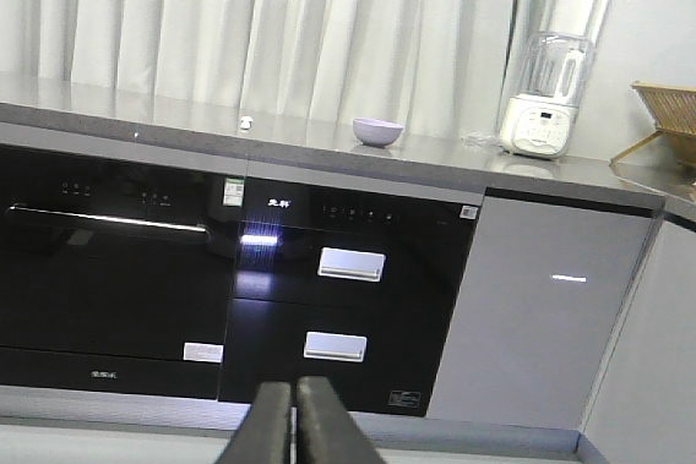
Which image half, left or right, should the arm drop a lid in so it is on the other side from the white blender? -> left
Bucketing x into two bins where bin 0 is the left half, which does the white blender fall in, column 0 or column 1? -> column 1
